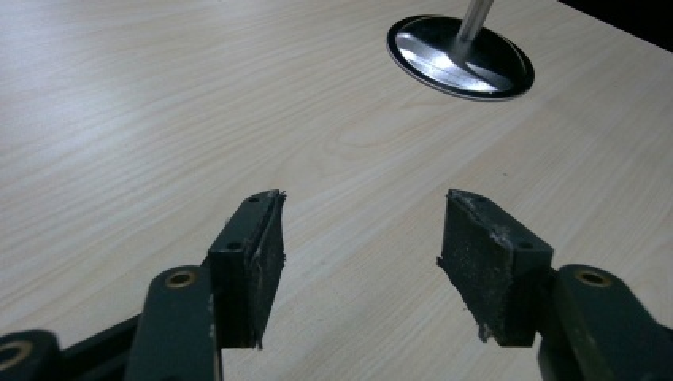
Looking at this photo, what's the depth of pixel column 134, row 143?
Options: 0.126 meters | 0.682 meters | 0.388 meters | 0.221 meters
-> 0.221 meters
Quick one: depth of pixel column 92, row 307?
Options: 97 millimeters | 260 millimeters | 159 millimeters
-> 159 millimeters
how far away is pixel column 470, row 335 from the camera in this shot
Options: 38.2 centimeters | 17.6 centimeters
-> 17.6 centimeters
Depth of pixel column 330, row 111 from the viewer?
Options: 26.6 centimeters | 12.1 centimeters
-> 26.6 centimeters
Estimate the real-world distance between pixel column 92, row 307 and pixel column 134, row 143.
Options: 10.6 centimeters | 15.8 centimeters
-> 10.6 centimeters
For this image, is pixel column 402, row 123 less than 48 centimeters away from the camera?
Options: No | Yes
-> Yes
